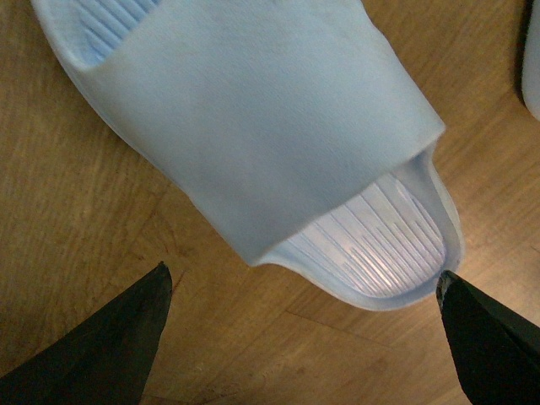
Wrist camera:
Prompt: distance from camera to the surface at (384, 238), in centimetres? Tell me briefly.
Response: The surface at (384, 238) sits about 16.7 cm away.

Prompt: Tell me by how much the surface at (202, 299) is farther from the camera than the surface at (281, 167). Use centimetres. Tell me briefly.
Response: Roughly 10.9 cm farther from the camera.

Prompt: between the surface at (232, 210) and the surface at (528, 326) which is further from camera
Tell me briefly.
Response: the surface at (232, 210)

